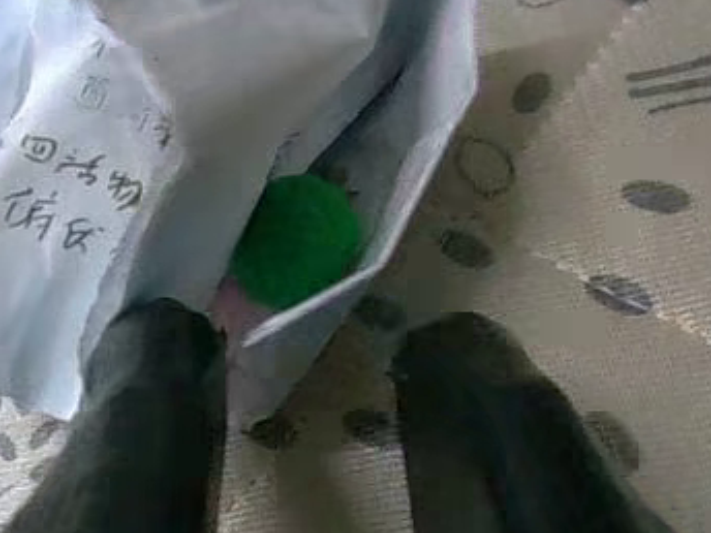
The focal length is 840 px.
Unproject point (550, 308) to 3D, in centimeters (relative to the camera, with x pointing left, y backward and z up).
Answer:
(-2.4, -11.1, -0.6)

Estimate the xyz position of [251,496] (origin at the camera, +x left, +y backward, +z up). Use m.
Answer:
(0.013, -0.101, -0.028)

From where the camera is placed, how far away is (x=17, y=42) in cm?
12.3

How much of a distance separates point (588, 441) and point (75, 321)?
0.220 ft

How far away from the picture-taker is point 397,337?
11.1 centimetres

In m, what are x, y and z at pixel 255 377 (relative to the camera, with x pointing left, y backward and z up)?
(0.013, -0.106, -0.014)

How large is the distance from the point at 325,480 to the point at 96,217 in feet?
0.152

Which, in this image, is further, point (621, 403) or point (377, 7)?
point (377, 7)

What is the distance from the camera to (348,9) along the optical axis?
0.123 metres

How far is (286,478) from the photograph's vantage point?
0.335 ft

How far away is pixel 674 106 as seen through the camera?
125mm

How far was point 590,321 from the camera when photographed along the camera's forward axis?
0.110 m

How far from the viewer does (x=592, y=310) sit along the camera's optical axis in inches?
4.36

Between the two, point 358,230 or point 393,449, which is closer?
point 393,449

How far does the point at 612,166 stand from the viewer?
0.399 ft

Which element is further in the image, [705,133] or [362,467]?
[705,133]

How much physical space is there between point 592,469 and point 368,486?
0.093 feet

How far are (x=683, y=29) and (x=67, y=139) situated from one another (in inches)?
3.55

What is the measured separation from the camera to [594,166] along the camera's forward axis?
122 mm

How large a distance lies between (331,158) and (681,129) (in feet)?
0.164

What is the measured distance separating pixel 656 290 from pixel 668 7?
48mm
